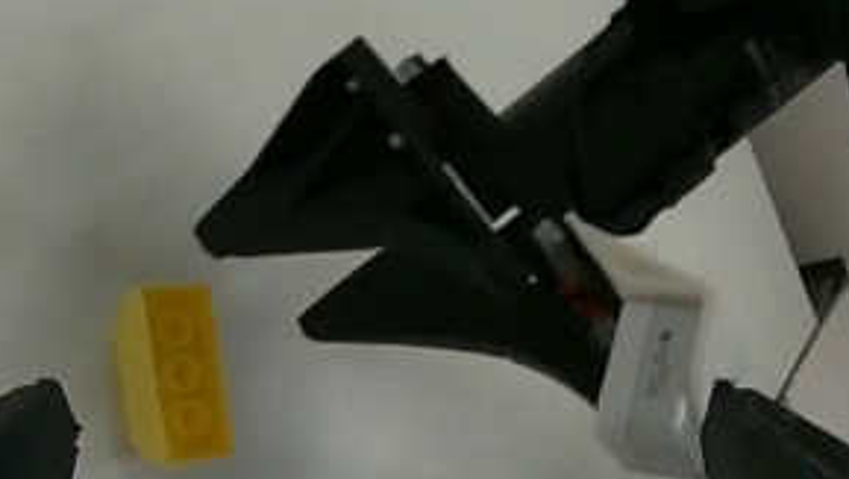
0.7 inches wide hole, the long yellow lego pass or not
A: No
B: Yes
A

Depth estimate for the long yellow lego, please.
A: 15.7 inches
B: 7.3 inches
A

Give an estimate of the overall length of the long yellow lego.
A: 2.5 inches
B: 3.9 inches
C: 9.8 inches
D: 6.2 inches
A

